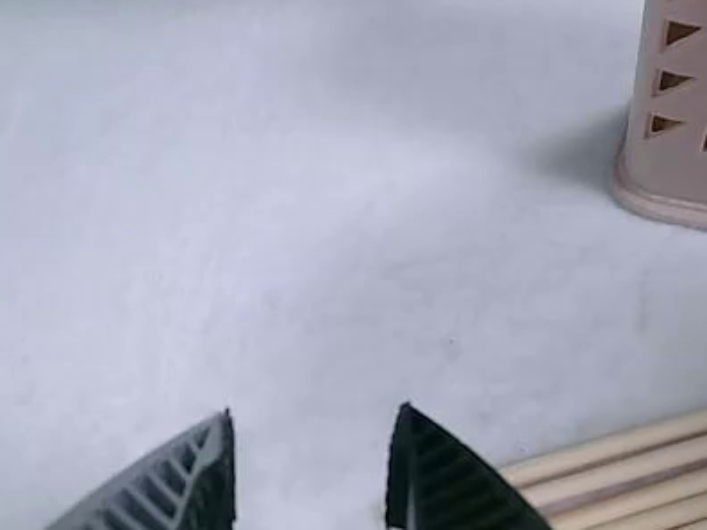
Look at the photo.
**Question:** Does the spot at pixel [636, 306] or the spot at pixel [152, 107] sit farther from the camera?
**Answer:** the spot at pixel [152, 107]

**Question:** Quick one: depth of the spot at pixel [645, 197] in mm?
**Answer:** 260 mm

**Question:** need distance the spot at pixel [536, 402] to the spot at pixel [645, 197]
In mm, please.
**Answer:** 78 mm

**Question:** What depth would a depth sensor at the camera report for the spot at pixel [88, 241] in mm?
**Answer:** 293 mm

